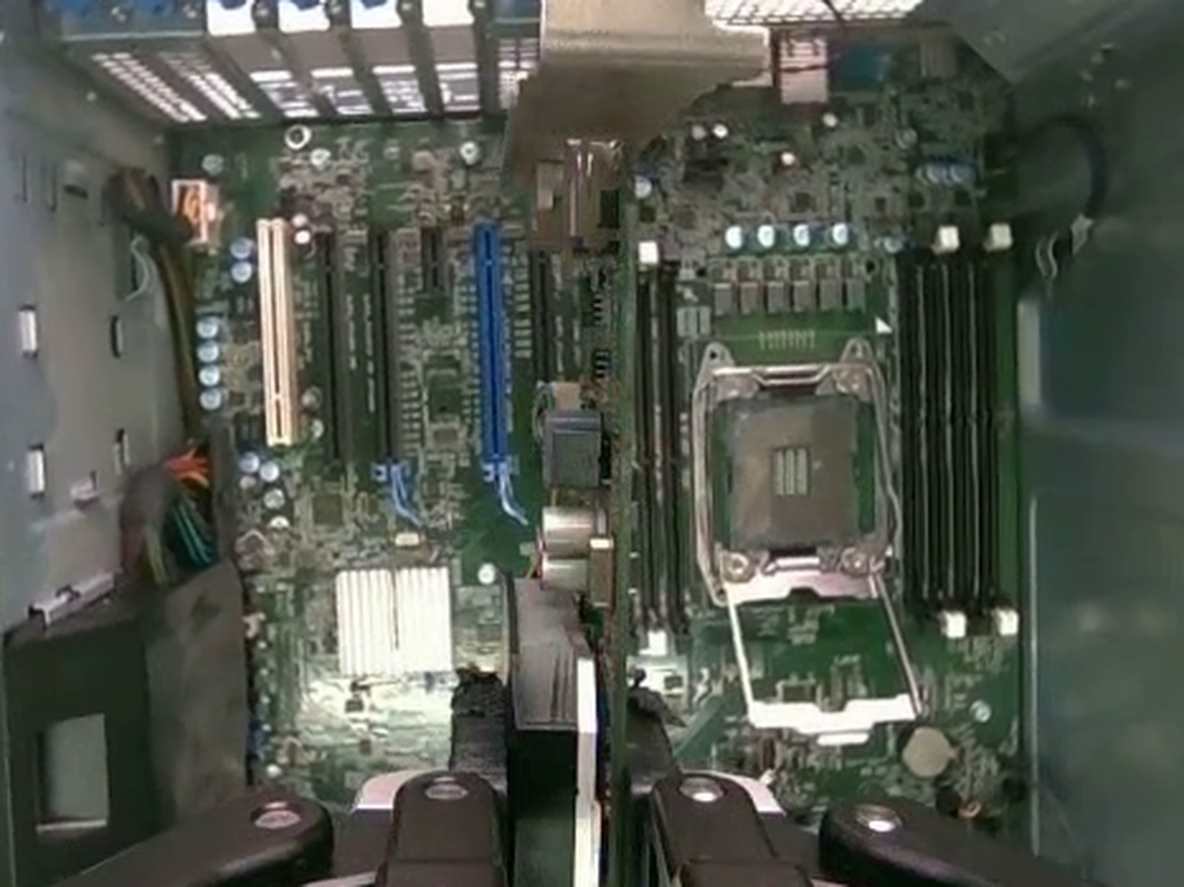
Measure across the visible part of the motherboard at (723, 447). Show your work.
True size ≈ 30.6 cm
Endpoints: (237, 478), (1014, 429)
Apparent size = √((1014 − 237)² + (478 − 429)²) = 779 px
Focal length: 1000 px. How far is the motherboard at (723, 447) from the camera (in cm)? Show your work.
Depth = focal length × true size ÷ apparent size = 1000 × 30.6 ÷ 779 = 39.3 cm
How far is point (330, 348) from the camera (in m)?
0.388
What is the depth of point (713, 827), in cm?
9.9
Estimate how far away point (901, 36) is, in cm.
36.5
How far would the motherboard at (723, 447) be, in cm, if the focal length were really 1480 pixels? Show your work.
Depth = focal length × true size ÷ apparent size = 1480 × 30.6 ÷ 779 = 58.1 cm
